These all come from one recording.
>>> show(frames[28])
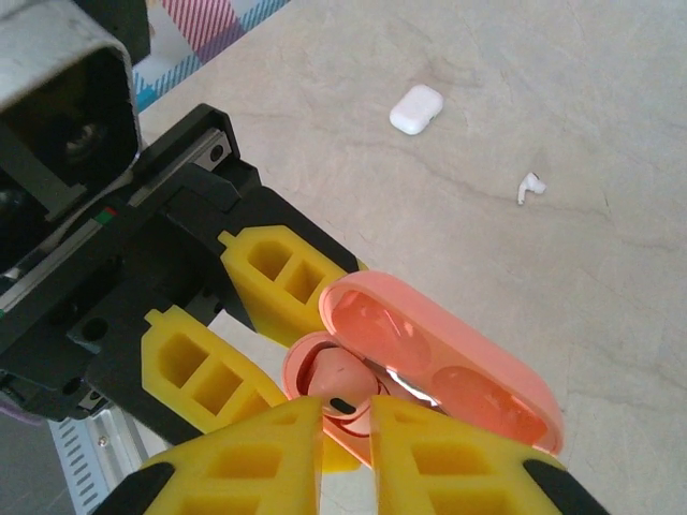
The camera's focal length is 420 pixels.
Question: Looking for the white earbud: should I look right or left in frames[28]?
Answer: Right.

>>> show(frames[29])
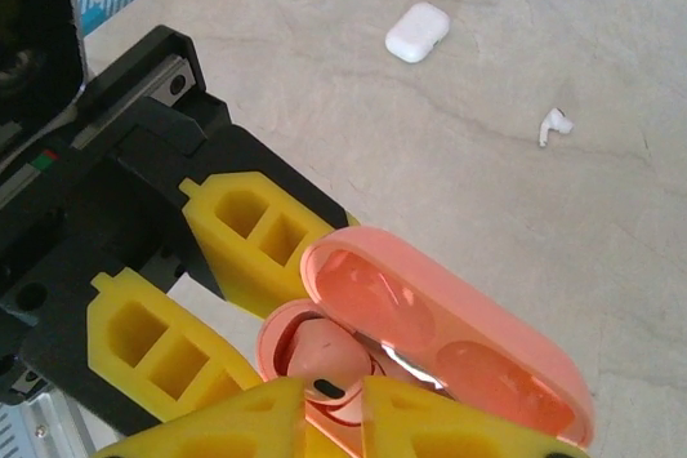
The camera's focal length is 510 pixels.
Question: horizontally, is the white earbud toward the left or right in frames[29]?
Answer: Right.

